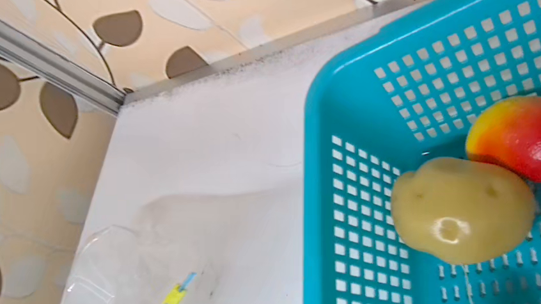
1. Does the tan potato @ column 462, row 203 measure less than 0.028 meters from side to side?
No.
2. longest dimension the tan potato @ column 462, row 203
A rough figure will do. Tell me briefly.
It's 0.09 meters long.
